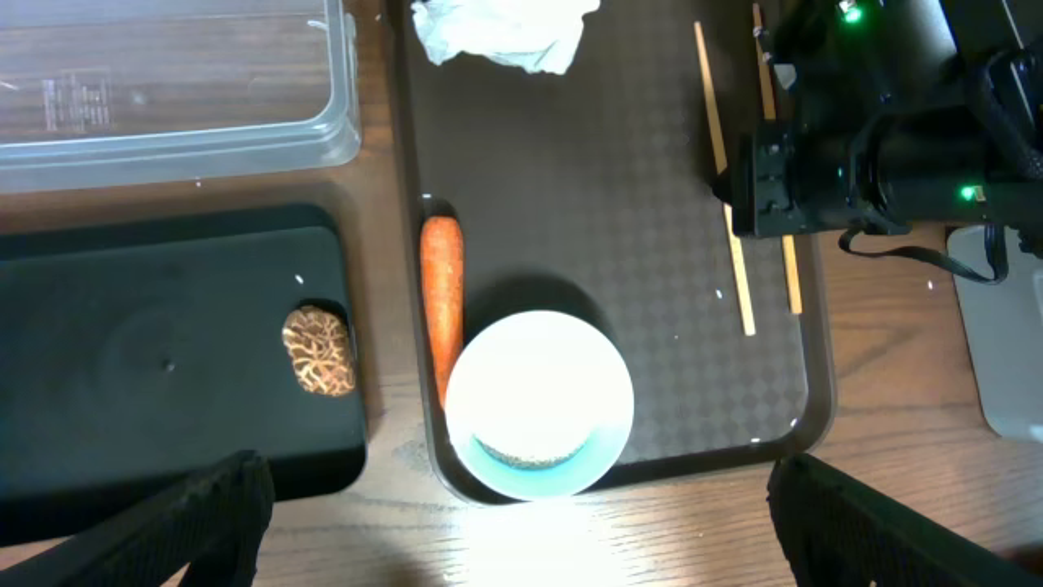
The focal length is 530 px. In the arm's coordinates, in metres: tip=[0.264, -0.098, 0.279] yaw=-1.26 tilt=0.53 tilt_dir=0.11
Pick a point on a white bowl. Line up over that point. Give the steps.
White bowl: pixel (541, 375)
Spot straight below the gripper: (478, 368)
Error right in the image: about 0.044 m
Error up in the image: about -0.006 m
Image right, in the arm's axes = (cos(yaw), sin(yaw)) = (cos(-1.26), sin(-1.26)) = (0.306, -0.952)
Image up, in the arm's axes = (-sin(yaw), cos(yaw)) = (0.952, 0.306)
Move = error right * image right + error up * image up = 0.044 * (0.306, -0.952) + (-0.006) * (0.952, 0.306) = (0.008, -0.044) m
New position = tip + move = (0.264, -0.098) + (0.008, -0.044) = (0.272, -0.142) m
Distance to move = sqrt(0.008^2 + (-0.044)^2) = 0.045 m
Lined up before the move (within 0.02 m)? 0.045 >= 0.02, so no
